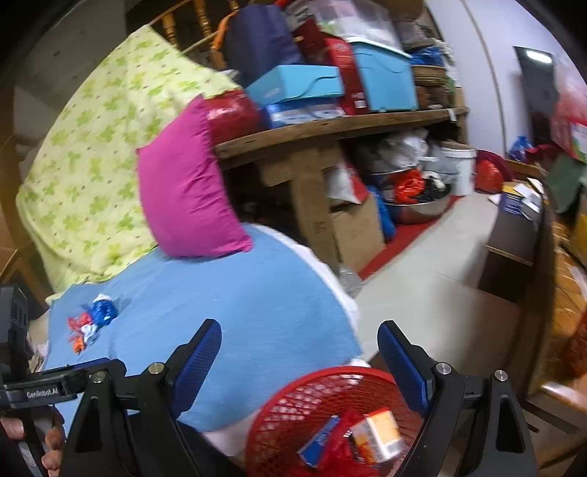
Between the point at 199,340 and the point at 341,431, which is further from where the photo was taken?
the point at 341,431

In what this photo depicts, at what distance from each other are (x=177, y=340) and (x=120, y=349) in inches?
6.53

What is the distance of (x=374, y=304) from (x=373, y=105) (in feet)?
2.52

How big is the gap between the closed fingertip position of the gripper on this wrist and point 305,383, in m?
0.22

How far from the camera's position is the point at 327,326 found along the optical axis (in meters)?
0.34

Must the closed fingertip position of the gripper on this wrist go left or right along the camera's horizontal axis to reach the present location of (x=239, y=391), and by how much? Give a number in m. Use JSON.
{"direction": "left", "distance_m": 0.081}

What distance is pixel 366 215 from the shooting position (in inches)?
36.30

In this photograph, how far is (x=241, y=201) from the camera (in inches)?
48.56

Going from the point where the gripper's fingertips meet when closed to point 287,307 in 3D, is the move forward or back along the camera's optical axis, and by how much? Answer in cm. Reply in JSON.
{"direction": "forward", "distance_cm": 23.0}

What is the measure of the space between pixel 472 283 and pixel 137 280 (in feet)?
4.04

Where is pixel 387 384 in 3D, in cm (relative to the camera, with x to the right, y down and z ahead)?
(12.5, 17.3, 26.0)

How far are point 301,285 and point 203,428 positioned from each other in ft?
0.93

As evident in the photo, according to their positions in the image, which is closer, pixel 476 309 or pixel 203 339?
pixel 203 339

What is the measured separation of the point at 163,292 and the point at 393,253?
3.191 ft

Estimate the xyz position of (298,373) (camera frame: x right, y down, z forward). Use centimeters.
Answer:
(0.2, 17.0, 30.6)

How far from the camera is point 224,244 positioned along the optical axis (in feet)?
1.65

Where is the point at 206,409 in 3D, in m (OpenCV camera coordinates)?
(-0.125, 0.208, 0.243)

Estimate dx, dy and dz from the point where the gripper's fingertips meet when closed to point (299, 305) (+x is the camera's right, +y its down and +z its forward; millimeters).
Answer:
(3, 37, 232)

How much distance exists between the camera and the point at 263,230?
63.3 centimetres

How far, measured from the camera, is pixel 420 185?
100.7 cm

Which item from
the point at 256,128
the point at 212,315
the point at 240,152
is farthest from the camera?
the point at 256,128

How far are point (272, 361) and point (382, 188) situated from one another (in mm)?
1131

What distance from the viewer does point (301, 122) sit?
0.54 meters

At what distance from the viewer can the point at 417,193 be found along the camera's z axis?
102.3 cm

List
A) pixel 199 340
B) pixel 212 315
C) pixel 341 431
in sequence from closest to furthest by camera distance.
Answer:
pixel 199 340, pixel 341 431, pixel 212 315

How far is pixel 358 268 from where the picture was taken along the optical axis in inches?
38.51

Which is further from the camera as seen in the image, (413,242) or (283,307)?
(413,242)
